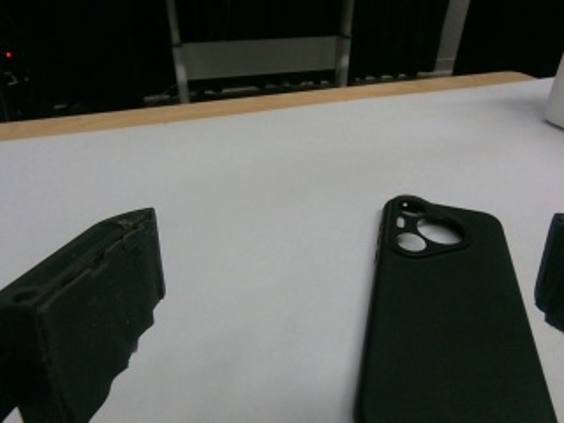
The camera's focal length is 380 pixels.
I need to know if the black phone case near (446, 309) is closer than 10 inches to the camera. Yes or no? -> yes
Which one's nearer, the point at (520, 328) or the point at (390, 189)? -> the point at (520, 328)
Does the camera see the point at (36, 80) at a greater distance than the point at (344, 173)? Yes or no? -> yes
Does the point at (155, 365) sit beyond the 8.5 inches mark from the camera? Yes or no? -> no
Quick one: depth of the point at (318, 342), in inches? -> 7.1 inches
what is distance of the point at (371, 66) to the camera
In inches, please. -> 94.3 inches
how far away is the point at (36, 80) from the black phone case near (446, 309)
In inches, please. -> 80.3 inches
What's the distance between the point at (344, 173) and the point at (520, 328), in inches? -> 6.8 inches
